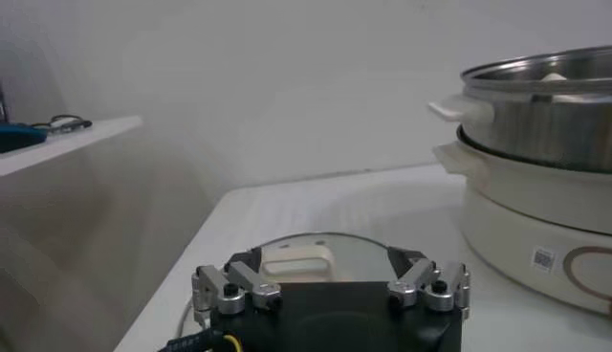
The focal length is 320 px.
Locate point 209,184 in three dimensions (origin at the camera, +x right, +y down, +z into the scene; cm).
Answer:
(-23.9, 1.2, 75.6)

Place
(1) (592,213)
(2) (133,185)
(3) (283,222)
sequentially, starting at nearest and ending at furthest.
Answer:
(1) (592,213)
(3) (283,222)
(2) (133,185)

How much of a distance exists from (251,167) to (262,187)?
5.1 centimetres

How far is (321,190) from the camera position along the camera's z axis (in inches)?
26.18

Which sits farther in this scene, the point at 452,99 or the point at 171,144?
the point at 171,144

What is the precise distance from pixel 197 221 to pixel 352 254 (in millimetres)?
496

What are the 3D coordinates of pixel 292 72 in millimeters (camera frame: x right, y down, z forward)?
(-36, -223, 658)

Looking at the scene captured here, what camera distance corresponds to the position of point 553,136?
10.24 inches

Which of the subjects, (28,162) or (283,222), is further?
(283,222)

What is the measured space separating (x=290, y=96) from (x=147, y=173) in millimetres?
393

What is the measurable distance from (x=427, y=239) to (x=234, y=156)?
1.519 ft

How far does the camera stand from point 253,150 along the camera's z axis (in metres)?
0.722

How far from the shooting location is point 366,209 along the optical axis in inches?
22.02

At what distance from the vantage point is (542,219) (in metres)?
0.292

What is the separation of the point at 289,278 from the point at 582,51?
485mm

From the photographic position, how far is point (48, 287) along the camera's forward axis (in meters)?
0.890

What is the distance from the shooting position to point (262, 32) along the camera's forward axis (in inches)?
24.88

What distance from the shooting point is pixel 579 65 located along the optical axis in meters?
0.417

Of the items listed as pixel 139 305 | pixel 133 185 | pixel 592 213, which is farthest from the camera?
pixel 139 305

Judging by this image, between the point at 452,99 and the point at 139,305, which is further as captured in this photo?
the point at 139,305

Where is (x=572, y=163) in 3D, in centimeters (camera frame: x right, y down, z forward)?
(21.6, -1.3, 25.5)

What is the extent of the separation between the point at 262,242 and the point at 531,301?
35.9 centimetres

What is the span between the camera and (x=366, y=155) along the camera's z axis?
2.342 ft
